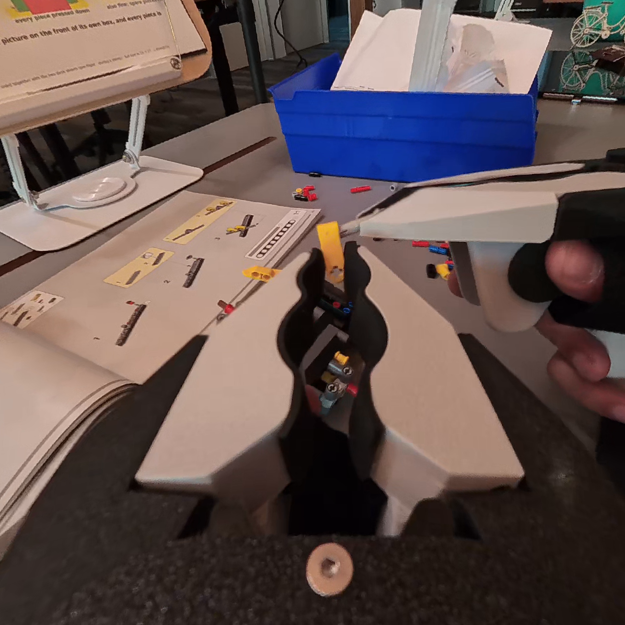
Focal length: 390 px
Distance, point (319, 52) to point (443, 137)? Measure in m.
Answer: Around 5.446 m, point to point.
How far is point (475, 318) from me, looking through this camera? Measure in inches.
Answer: The depth is 11.0 in.
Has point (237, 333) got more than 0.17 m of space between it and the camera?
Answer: Nope.
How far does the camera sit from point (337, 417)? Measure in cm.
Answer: Around 23.5 cm.
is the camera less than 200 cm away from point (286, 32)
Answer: Nope.
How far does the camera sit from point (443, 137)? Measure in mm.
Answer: 394 mm or so.
